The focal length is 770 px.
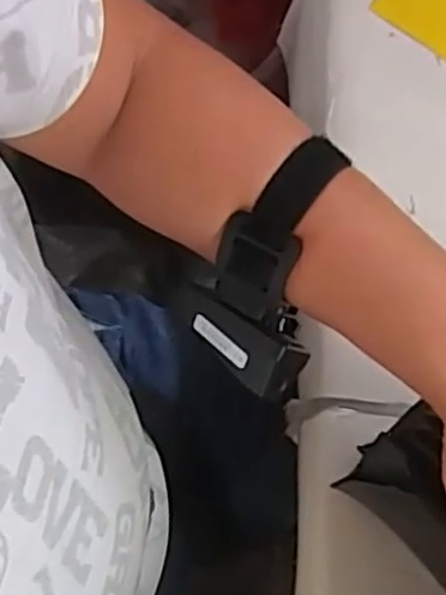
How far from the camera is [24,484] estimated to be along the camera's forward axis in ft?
1.030

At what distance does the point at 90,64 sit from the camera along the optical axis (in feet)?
1.074

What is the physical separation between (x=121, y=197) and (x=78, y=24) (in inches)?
3.62

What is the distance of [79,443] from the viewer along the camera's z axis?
0.357 metres

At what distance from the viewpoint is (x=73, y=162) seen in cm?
37.6

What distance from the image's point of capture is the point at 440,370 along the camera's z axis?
1.040ft

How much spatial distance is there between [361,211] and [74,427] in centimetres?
16.1

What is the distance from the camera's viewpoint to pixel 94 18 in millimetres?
324

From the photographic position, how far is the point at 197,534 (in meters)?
0.612

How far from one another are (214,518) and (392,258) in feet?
1.171

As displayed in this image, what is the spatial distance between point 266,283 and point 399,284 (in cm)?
6.3

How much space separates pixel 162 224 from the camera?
1.260ft

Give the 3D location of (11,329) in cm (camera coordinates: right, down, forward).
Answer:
(-8.3, 1.2, 30.5)

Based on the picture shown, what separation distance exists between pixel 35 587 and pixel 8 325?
11.4 cm

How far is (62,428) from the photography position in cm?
34.3

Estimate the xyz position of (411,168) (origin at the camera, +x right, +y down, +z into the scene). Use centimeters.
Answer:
(13.5, -9.3, 54.4)

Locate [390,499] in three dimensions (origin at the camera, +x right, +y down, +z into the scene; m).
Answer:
(0.086, 0.103, 0.404)
